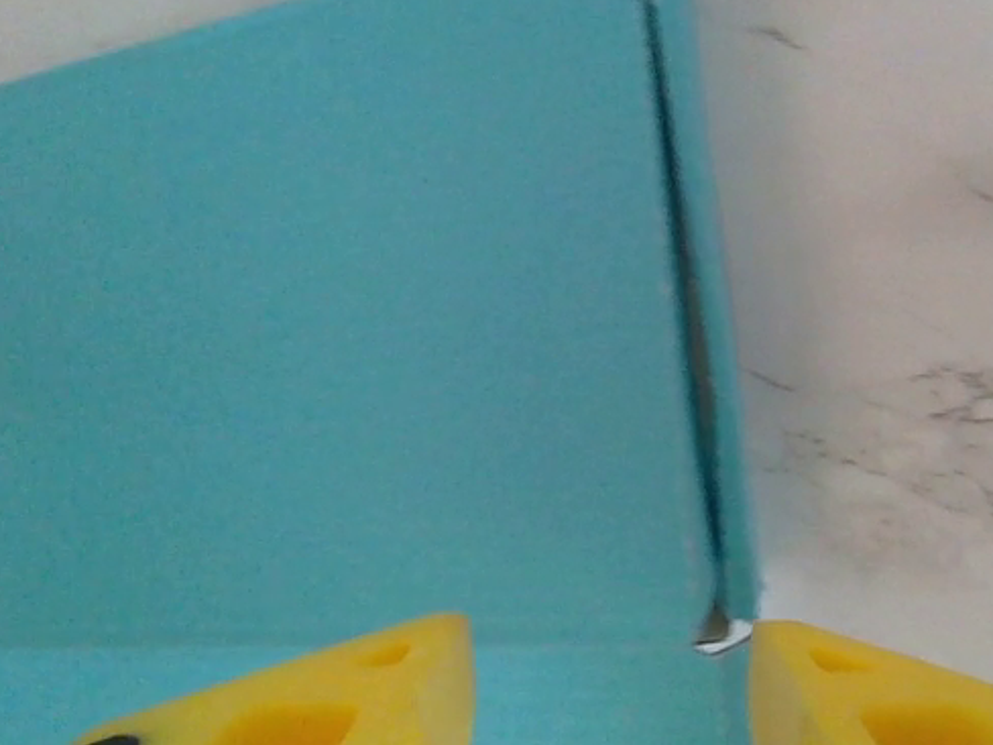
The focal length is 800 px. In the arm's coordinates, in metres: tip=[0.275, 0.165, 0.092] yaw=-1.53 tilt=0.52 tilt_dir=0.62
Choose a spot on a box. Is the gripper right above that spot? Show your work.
Box: pixel (322, 304)
Spot straight below the gripper: (688, 565)
Offset right in the picture ≈ -0.077 m
Offset up in the picture ≈ 0.044 m
Picture right, in the arm's axes = (cos(yaw), sin(yaw)) = (cos(-1.53), sin(-1.53)) = (0.041, -0.999)
Picture up, in the arm's axes = (-sin(yaw), cos(yaw)) = (0.999, 0.041)
Move = offset right × picture right + offset up × picture up = -0.077 × (0.041, -0.999) + 0.044 × (0.999, 0.041) = (0.041, 0.079) m
Goal = tip + move = (0.275, 0.165) + (0.041, 0.079) = (0.316, 0.244) m
Distance to move = √(0.041² + 0.079²) = 0.089 m
Lined up (within 0.02 m)? 0.089 ≥ 0.02, so no
